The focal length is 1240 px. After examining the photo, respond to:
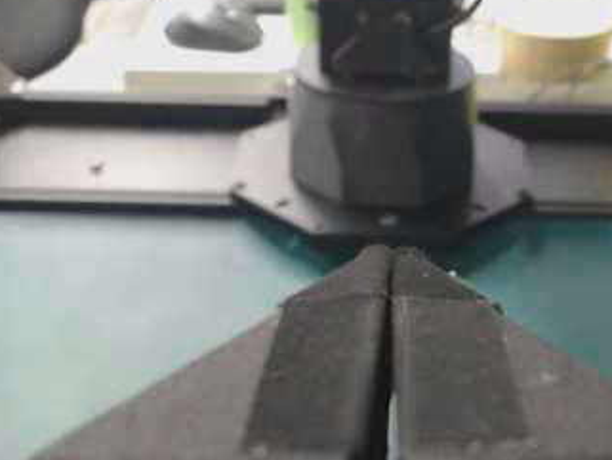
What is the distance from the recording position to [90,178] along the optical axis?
709 mm

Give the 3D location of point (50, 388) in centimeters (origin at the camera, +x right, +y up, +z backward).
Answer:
(-10.7, -6.7, -53.0)

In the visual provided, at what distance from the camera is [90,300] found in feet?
1.94

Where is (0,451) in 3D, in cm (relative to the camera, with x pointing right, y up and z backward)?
(-11.9, -8.7, -49.5)

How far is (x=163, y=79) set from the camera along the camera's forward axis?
96.0cm

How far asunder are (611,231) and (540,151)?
0.344 feet

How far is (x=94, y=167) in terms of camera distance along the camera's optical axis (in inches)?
28.39

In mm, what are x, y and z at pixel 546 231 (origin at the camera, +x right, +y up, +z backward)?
(125, -1, -641)

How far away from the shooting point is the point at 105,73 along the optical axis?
2.65 m

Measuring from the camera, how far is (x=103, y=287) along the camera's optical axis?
603 millimetres

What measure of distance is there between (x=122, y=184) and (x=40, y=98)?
111mm

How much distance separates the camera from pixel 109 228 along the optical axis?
65.6 cm

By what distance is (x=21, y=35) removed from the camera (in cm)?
164.5

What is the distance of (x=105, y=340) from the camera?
0.56 metres

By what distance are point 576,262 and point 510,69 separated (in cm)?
35.1

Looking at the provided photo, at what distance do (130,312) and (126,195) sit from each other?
0.11 m
